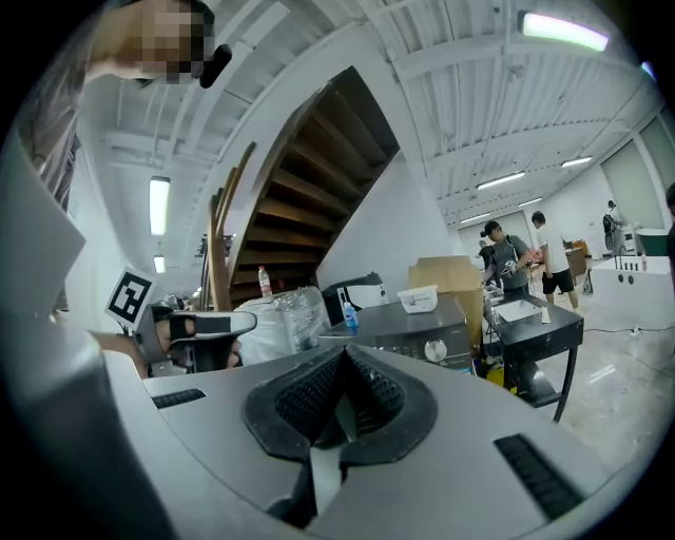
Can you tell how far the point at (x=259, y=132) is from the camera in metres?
It's about 0.95 metres away.
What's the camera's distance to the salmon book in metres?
This image doesn't seem to have a salmon book in it.
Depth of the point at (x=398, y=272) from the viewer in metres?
I'd say 1.86 metres.
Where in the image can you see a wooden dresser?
I'd need a view that shows the wooden dresser, and this one doesn't.
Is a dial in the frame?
yes
